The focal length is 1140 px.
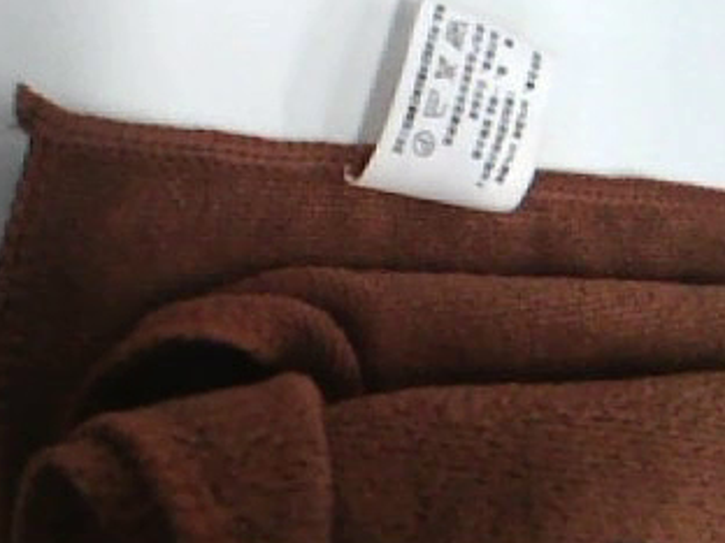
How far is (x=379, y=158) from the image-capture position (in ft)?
0.580

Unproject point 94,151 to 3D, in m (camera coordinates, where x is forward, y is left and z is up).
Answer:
(0.158, 0.037, 0.017)

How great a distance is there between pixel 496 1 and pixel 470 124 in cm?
3.1

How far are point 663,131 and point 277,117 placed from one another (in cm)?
7.8

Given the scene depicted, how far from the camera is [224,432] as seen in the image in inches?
4.87

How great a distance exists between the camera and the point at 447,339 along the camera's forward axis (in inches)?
6.97

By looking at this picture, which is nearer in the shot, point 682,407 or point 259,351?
point 259,351

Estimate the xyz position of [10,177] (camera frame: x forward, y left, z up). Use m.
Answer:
(0.159, 0.050, 0.013)

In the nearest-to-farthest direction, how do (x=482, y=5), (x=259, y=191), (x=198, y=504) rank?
(x=198, y=504), (x=259, y=191), (x=482, y=5)

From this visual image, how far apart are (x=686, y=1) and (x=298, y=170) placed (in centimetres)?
9.0

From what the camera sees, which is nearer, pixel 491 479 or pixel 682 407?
pixel 491 479

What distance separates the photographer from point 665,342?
199 mm

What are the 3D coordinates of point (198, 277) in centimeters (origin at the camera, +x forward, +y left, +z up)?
(16.5, 2.4, -0.1)

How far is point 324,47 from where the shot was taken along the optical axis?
185mm

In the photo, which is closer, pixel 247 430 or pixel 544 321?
pixel 247 430

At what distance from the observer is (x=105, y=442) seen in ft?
0.398

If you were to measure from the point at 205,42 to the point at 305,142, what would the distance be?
0.070 feet

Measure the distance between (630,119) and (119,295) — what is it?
104mm

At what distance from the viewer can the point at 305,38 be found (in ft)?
0.602

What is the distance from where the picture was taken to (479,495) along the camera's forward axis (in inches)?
5.86

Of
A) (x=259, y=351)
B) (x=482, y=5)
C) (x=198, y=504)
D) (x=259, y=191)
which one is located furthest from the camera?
(x=482, y=5)

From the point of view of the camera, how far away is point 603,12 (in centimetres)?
21.4
